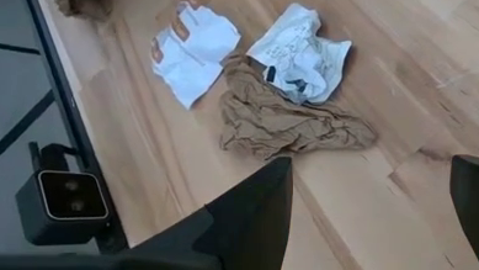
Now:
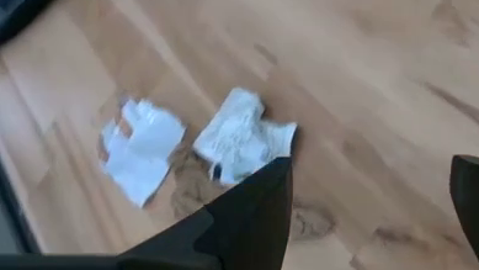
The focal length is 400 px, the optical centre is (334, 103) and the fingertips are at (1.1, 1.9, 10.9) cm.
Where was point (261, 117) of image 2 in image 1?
[317, 32]
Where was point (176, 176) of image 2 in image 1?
[227, 79]
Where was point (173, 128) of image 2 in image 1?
[228, 35]
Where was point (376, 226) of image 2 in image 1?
[419, 145]
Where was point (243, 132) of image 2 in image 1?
[298, 42]
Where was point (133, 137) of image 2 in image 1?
[188, 41]
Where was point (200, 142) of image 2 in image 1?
[254, 49]
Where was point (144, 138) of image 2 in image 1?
[199, 43]
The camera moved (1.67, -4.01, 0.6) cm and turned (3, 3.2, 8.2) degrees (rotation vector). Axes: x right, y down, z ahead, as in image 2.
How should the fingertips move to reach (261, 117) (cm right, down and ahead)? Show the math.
In image 1: (317, 32)
Lens distortion: small
Without the rotation = (317, 32) rotated by (-3, -3.2, -8.2) degrees = (286, 58)
Parallax in y = 58 − 117 = -59 px
Pixels from centre = 58 − 103 = -45 px
Depth = (focal length × move down − pixels from centre × move ahead) / parallax = (400 × (-4.01) − (-45) × 0.6) / (-59) = (-1604 − (-27)) / (-59) = -1577 / (-59) = 26.7 cm
Right of the camera = (x − centre x) × depth / focal length = (261 − 334) × 26.7 / 400 = -4.9 cm
Down from the camera = (y − centre y) × depth / focal length = (117 − 103) × 26.7 / 400 = 0.9 cm
Offset = (right, down, depth) − fingertips = (-4.9, 0.9, 26.7) − (1.1, 1.9, 10.9) = (-6.0, -1.0, 15.8) cm
Between the fingers? no
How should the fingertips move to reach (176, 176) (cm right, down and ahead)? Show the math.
In image 1: (227, 79)
Lens distortion: small
Without the rotation = (227, 79) rotated by (-3, -3.2, -8.2) degrees = (202, 117)
Parallax in y = 117 − 176 = -59 px
Pixels from centre = 117 − 103 = 14 px
Depth = (focal length × move down − pixels from centre × move ahead) / parallax = (400 × (-4.01) − 14 × 0.6) / (-59) = (-1604 − 8.4) / (-59) = -1612.4 / (-59) = 27.3 cm
Right of the camera = (x − centre x) × depth / focal length = (176 − 334) × 27.3 / 400 = -10.8 cm
Down from the camera = (y − centre y) × depth / focal length = (176 − 103) × 27.3 / 400 = 5.0 cm
Offset = (right, down, depth) − fingertips = (-10.8, 5.0, 27.3) − (1.1, 1.9, 10.9) = (-11.9, 3.1, 16.4) cm
Between the fingers? no
